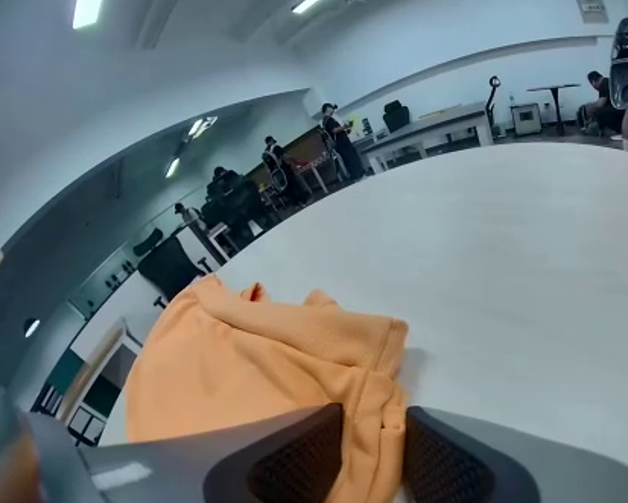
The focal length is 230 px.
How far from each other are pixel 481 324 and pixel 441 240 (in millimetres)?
114

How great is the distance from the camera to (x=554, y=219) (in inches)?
5.39

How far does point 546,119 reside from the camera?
7.655 feet

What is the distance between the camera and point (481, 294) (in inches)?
5.05

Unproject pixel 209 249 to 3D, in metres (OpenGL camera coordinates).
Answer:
(-1.281, 0.042, -2.857)

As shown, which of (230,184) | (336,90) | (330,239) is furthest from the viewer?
(336,90)

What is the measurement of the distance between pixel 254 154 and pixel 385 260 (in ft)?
23.00

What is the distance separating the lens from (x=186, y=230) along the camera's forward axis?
8.791 ft

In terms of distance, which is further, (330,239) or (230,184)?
(230,184)

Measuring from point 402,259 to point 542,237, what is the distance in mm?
131

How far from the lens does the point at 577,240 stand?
10.6 cm

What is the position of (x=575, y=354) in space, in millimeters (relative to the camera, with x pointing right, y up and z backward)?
(127, -47, -59)

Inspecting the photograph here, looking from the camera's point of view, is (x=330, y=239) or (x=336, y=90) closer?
(x=330, y=239)

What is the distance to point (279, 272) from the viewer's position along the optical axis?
0.37 m

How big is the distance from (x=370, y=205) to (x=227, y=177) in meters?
2.09

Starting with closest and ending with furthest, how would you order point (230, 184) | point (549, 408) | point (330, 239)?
1. point (549, 408)
2. point (330, 239)
3. point (230, 184)

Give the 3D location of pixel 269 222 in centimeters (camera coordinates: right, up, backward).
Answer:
(-46.4, 30.4, -251.7)

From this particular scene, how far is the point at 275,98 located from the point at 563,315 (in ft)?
16.15

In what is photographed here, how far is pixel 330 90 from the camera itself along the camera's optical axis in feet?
14.44

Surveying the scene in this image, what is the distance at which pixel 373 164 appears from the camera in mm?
1515

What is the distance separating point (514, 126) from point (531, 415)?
4347mm

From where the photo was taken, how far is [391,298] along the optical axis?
0.18 metres

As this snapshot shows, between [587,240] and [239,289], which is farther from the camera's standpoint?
[239,289]
